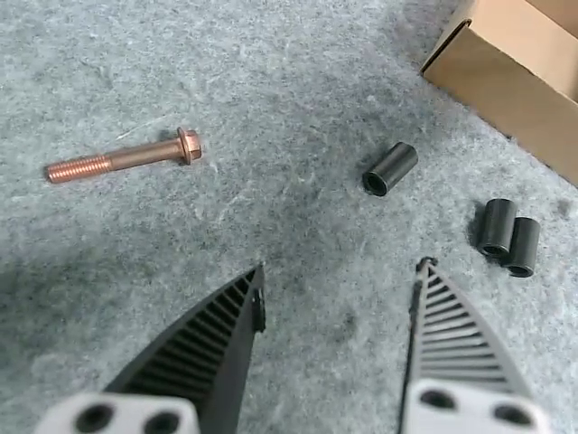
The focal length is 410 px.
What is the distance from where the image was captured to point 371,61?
0.284m

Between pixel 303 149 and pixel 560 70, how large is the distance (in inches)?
9.50

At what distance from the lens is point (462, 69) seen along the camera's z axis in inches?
10.59

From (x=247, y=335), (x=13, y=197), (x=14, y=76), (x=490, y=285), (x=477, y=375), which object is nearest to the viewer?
(x=477, y=375)

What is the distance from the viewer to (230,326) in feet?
0.348

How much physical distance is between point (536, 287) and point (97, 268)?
25.4cm

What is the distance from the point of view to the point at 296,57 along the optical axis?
0.884ft

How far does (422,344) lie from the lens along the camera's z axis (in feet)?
0.290

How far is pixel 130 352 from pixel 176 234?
0.059 metres

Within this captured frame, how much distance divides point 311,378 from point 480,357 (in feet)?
0.440

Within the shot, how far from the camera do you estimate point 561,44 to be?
344 millimetres

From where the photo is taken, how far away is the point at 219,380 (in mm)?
90

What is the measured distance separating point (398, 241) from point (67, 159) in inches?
7.35

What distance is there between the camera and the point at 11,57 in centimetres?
22.1

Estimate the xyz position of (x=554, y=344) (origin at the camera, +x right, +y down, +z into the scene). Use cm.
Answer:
(15.9, 7.7, 24.4)

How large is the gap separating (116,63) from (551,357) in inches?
12.05

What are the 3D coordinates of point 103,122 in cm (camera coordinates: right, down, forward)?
(-10.0, -5.1, 22.1)

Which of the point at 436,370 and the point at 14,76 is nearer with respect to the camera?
the point at 436,370

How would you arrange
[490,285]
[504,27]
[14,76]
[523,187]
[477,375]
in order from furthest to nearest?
[504,27], [523,187], [490,285], [14,76], [477,375]

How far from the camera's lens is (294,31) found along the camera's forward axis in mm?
278

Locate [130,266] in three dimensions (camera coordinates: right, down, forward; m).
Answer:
(-0.077, 0.024, 0.200)

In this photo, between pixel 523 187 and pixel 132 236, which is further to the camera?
pixel 523 187

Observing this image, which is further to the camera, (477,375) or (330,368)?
(330,368)
